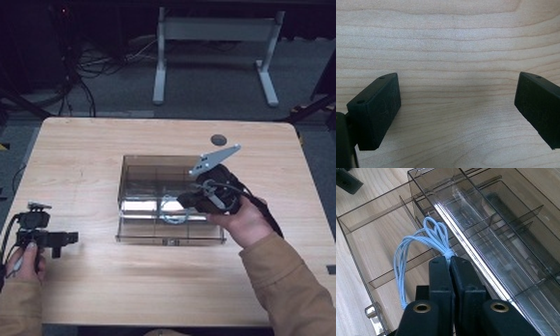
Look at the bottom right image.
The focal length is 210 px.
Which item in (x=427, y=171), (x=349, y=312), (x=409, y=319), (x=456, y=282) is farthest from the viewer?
(x=349, y=312)

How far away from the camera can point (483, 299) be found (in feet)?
0.25

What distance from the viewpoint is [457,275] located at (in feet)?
0.29

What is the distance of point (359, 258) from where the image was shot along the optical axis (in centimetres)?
28.1

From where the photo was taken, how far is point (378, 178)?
35.2cm

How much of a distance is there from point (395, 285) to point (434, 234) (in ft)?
0.45

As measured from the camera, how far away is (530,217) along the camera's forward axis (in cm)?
26.7

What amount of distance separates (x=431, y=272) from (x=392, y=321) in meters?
0.18

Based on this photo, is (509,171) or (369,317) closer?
(369,317)

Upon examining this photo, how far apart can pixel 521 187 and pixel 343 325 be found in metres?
0.28

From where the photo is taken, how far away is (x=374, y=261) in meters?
0.28

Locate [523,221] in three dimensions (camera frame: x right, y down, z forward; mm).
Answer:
(92, -37, 267)

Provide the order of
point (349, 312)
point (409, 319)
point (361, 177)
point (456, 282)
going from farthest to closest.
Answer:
point (361, 177) > point (349, 312) > point (456, 282) > point (409, 319)

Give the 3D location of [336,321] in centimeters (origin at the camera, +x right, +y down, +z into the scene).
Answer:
(-13.5, 8.4, 24.1)

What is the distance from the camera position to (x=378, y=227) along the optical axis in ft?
1.00

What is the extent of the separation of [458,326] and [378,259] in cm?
22.6

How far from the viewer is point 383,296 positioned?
0.26 metres

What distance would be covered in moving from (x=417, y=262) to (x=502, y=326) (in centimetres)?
22.3

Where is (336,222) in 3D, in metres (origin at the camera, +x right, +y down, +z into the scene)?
(-0.170, -0.045, 0.307)

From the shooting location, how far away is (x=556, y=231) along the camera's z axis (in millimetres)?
256

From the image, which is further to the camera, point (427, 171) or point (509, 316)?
point (427, 171)

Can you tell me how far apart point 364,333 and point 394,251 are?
0.11 m

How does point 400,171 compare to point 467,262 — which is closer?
point 467,262
